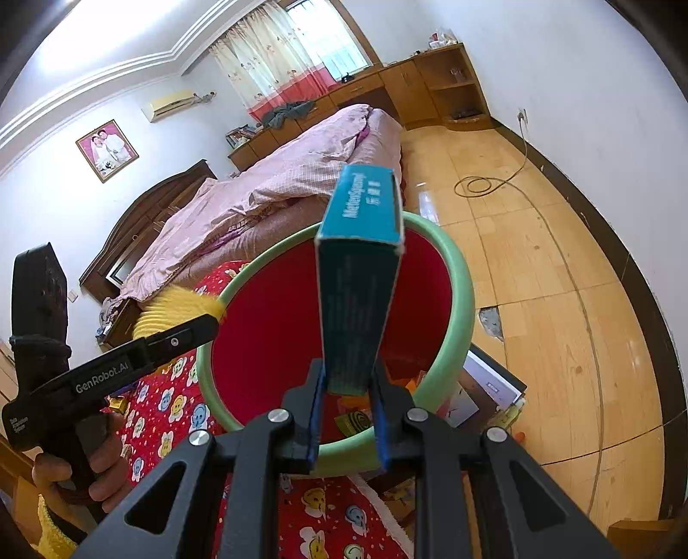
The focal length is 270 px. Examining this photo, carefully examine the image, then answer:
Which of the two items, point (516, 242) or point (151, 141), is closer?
point (516, 242)

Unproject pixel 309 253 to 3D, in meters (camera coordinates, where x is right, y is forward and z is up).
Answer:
(-0.041, 0.307, 0.054)

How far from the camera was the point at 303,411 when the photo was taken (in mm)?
81

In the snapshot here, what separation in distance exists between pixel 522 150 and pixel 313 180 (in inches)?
55.60

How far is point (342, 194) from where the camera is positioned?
70 mm

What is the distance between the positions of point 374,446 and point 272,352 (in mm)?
202

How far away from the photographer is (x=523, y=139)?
1.09 meters

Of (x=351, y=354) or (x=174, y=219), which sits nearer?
(x=351, y=354)

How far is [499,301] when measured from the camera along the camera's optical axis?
74.6 cm

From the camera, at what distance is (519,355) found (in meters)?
0.60

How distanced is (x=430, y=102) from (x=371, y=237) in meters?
2.91

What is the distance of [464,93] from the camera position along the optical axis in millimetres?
1641

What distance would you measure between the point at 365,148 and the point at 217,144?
310.7 cm

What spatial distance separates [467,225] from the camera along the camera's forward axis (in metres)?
1.05

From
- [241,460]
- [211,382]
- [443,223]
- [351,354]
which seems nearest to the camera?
[241,460]

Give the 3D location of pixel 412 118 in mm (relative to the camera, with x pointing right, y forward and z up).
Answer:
(725, 2298, 1953)

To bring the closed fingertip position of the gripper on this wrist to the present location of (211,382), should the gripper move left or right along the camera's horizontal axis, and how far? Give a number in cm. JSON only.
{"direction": "left", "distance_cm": 11.5}

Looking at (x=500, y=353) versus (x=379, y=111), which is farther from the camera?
(x=379, y=111)

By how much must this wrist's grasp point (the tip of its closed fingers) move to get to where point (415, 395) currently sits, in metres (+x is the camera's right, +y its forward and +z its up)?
(0.038, 0.007, -0.017)

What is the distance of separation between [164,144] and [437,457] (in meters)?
3.57

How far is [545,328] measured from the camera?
23.71 inches

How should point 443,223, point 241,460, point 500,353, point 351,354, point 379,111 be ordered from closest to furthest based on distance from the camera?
point 241,460 → point 351,354 → point 500,353 → point 443,223 → point 379,111

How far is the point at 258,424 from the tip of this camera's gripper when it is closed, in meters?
0.06

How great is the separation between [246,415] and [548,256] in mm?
1008

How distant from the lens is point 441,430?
0.07 metres

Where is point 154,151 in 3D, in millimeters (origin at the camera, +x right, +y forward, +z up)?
(-2171, 2071, 1683)

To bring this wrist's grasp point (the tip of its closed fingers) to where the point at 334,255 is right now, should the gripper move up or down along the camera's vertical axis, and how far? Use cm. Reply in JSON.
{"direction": "up", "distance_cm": 4.6}
